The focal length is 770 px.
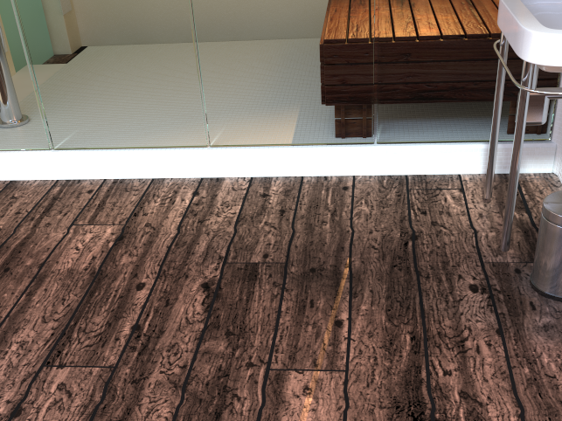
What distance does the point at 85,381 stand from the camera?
81.4 inches

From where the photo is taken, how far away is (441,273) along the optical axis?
248 centimetres

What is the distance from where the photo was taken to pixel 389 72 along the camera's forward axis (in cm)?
304

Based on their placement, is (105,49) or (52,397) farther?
(105,49)

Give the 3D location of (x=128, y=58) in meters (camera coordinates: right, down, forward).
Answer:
(-0.60, -0.60, 3.11)

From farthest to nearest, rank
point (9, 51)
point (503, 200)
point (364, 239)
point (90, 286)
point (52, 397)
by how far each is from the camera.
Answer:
point (9, 51) > point (503, 200) > point (364, 239) > point (90, 286) > point (52, 397)

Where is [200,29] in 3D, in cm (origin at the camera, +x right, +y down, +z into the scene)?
(-31, -69, 303)

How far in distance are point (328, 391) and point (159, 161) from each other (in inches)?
63.0

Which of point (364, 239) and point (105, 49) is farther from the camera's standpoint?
point (105, 49)

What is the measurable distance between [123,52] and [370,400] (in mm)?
1807

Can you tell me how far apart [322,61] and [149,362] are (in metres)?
1.45

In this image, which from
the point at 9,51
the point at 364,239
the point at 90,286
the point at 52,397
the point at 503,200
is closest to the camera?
the point at 52,397

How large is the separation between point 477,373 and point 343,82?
143cm

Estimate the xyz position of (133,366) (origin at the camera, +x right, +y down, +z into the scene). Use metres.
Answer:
(-0.41, 0.43, 2.11)

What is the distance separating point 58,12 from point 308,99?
3.36ft

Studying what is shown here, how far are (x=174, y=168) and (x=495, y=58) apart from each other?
4.43 ft

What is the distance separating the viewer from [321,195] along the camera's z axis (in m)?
3.08

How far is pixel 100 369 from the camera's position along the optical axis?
2.11 metres

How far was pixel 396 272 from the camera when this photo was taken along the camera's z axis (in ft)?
8.21

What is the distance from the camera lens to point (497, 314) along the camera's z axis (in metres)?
2.25

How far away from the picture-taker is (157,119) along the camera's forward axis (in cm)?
322

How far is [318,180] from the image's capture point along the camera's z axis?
3.21 meters

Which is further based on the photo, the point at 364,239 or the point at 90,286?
the point at 364,239
